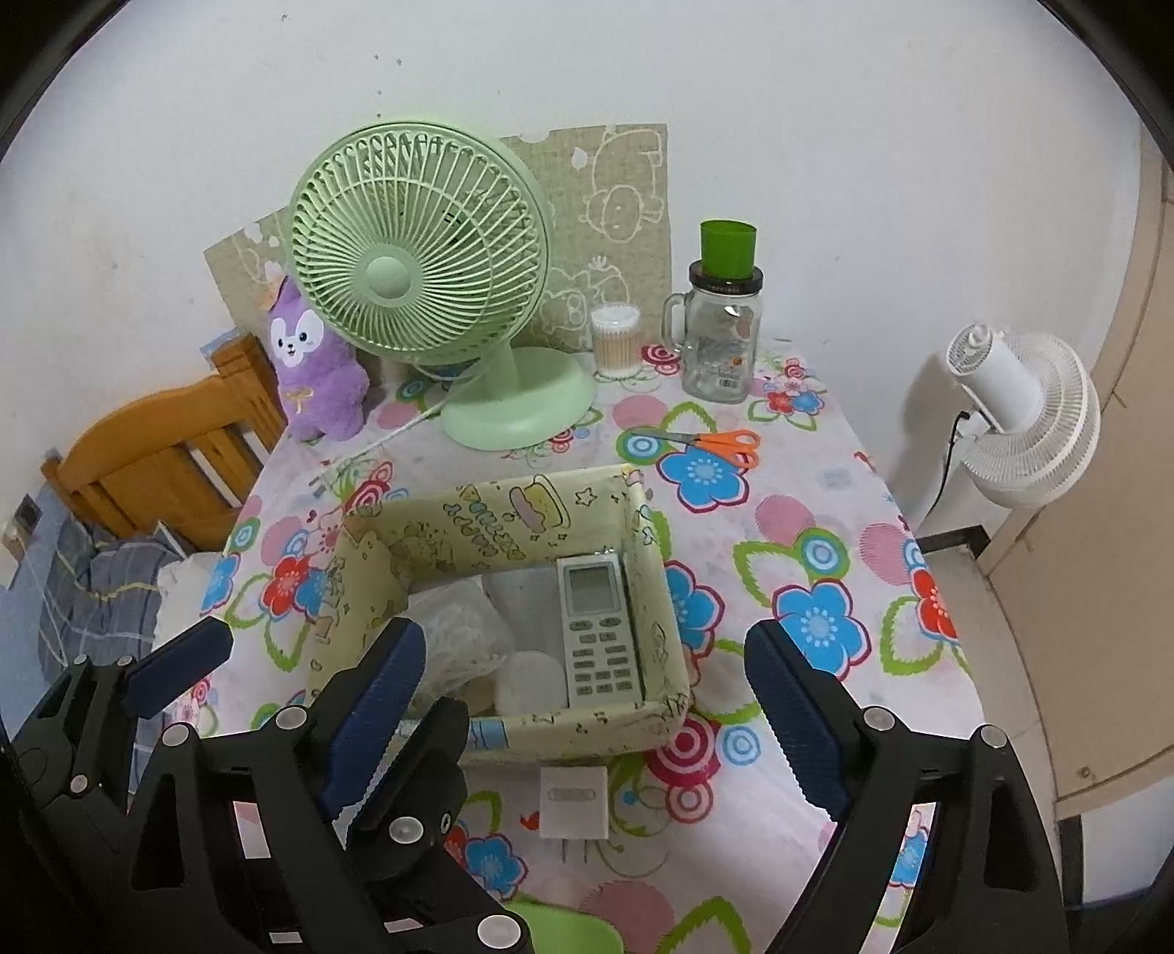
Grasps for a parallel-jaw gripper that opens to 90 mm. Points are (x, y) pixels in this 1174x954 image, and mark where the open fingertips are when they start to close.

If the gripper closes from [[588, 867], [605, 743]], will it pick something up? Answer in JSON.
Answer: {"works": true}

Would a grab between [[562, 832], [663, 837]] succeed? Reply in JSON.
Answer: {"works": false, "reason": "finger_hits_object"}

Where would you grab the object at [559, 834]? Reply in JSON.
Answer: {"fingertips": [[529, 803], [627, 803]]}

